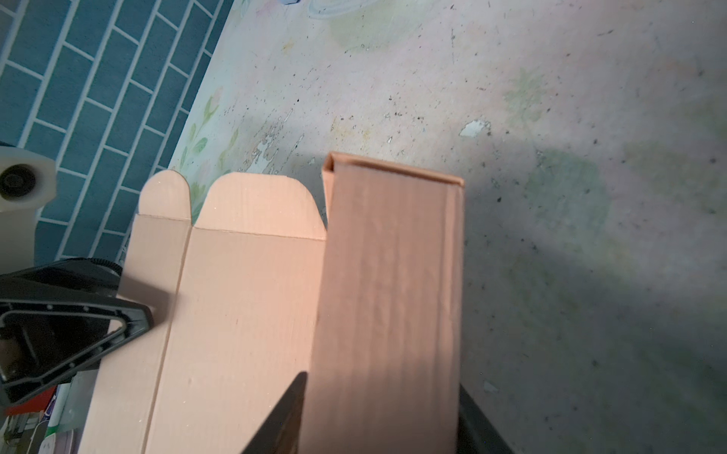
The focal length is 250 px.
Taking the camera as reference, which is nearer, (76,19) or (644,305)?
(644,305)

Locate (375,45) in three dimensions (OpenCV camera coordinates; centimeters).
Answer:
(0.6, -16.2, 23.1)

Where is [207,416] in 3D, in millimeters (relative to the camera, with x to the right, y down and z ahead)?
(-99, 102, 156)

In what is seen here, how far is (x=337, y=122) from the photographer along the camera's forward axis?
23.8cm

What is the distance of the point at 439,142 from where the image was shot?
6.78 inches

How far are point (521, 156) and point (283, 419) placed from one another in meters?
0.156

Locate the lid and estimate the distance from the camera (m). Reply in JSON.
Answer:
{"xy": [236, 314], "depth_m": 0.167}

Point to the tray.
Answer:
(393,294)

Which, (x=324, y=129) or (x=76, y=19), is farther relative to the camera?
(x=76, y=19)

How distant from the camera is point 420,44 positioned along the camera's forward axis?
201mm

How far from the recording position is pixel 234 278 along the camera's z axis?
172mm

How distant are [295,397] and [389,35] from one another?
25.8cm

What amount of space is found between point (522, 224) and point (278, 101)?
0.977 ft

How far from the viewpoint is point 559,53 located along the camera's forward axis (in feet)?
0.466

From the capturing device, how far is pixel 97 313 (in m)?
0.152

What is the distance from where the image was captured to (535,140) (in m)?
0.139

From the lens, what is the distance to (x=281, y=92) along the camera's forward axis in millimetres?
312

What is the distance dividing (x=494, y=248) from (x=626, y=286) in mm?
53

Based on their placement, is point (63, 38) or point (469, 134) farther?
point (63, 38)
